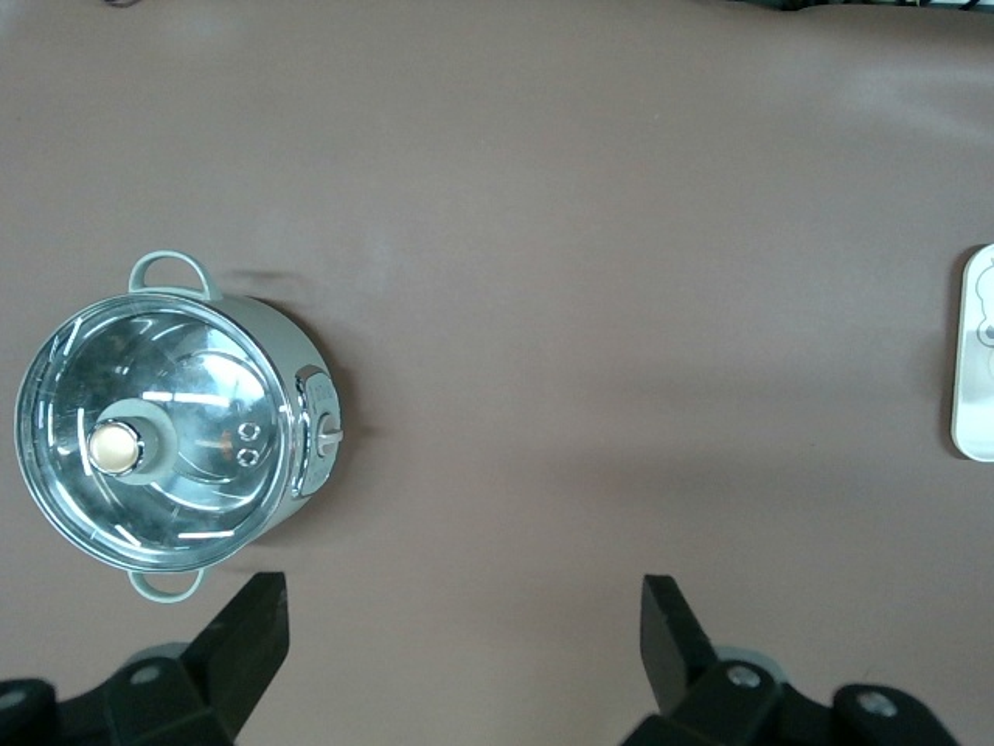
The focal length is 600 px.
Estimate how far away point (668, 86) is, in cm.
60.0
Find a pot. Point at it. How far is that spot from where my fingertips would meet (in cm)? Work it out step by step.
Where the fingertips would meet: pixel (464, 607), depth ≈ 16.4 cm
Pot: pixel (166, 467), depth ≈ 48.9 cm
Ahead = object depth - fingertip depth = 48.9 - 16.4 = 32.5 cm
Right of the fingertips ≈ -26.4 cm
Down from the fingertips ≈ 0.9 cm
Straight-line distance = √(ahead² + right² + down²) = √(32.5² + (-26.4)² + 0.9²) = 41.9 cm
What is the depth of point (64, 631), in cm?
66.9
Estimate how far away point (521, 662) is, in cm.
65.3
